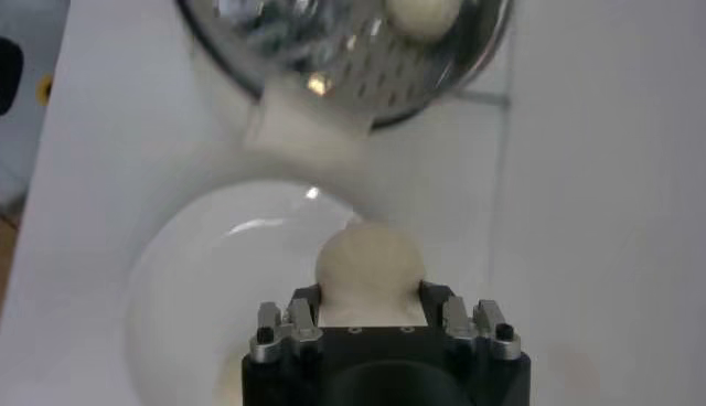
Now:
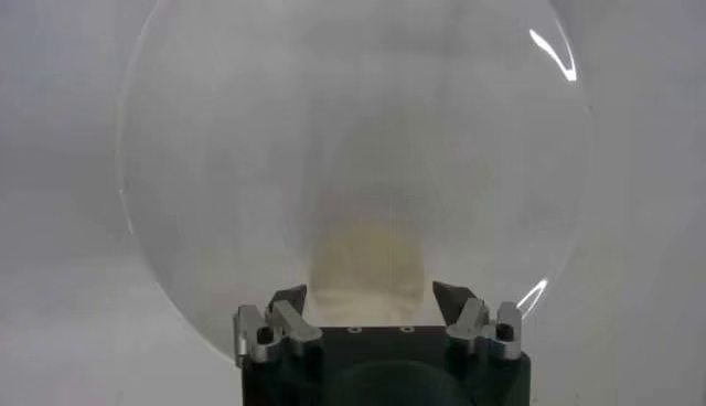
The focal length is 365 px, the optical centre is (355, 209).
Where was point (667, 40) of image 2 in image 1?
[448, 255]
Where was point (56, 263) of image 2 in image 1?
[63, 353]
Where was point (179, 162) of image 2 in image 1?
[156, 302]
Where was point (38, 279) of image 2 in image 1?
[48, 363]
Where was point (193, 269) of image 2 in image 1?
[149, 365]
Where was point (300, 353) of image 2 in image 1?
on the gripper
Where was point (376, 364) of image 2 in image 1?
on the gripper
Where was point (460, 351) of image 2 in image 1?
on the gripper
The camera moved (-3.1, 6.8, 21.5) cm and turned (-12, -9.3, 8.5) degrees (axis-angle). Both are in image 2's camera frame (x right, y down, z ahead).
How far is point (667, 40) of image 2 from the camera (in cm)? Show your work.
Same point in image 1: (448, 255)
Lens distortion: small
Without the rotation = (448, 255) rotated by (12, 9.3, -8.5) degrees = (515, 159)
Disparity in x = 515 - 667 = -152 px
Pixels from centre = 515 - 355 = 160 px
Depth = (focal length * move right - pixels from centre * move ahead) / disparity = (365 * (-3.1) - 160 * 21.5) / (-152) = (-1131.5 - 3440) / (-152) = -4571.5 / (-152) = 30.1 cm
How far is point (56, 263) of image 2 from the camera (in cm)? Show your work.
Same point in image 1: (63, 353)
Lens distortion: small
Without the rotation = (63, 353) rotated by (12, 9.3, -8.5) degrees = (178, 291)
Disparity in x = 178 - 56 = 122 px
Pixels from centre = 178 - 355 = -177 px
Depth = (focal length * move right - pixels from centre * move ahead) / disparity = (365 * (-3.1) - (-177) * 21.5) / 122 = (-1131.5 - (-3805.5)) / 122 = 2674 / 122 = 21.9 cm
